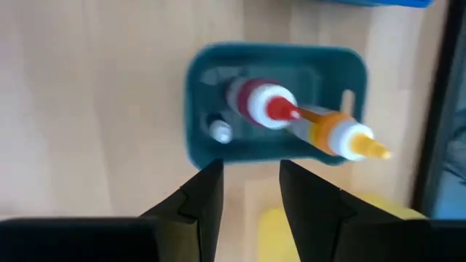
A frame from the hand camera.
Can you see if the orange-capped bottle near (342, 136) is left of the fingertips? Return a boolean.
false
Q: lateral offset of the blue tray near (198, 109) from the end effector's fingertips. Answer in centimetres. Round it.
Just about 4 centimetres left.
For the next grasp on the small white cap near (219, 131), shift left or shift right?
Left, I think.
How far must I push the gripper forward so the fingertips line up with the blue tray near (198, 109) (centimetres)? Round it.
Approx. 13 centimetres.
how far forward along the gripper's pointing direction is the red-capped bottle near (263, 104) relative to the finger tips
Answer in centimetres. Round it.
5 centimetres more.
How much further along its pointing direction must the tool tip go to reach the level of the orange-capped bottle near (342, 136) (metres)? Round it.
Estimated 0.06 metres.
